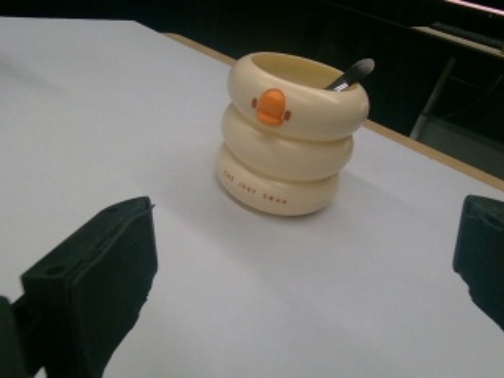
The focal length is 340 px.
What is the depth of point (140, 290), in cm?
8.2
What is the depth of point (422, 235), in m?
0.287
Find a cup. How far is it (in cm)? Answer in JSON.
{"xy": [292, 122], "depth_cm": 21.1}
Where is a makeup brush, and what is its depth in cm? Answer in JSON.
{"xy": [361, 68], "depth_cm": 24.4}
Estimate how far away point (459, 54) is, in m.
1.051
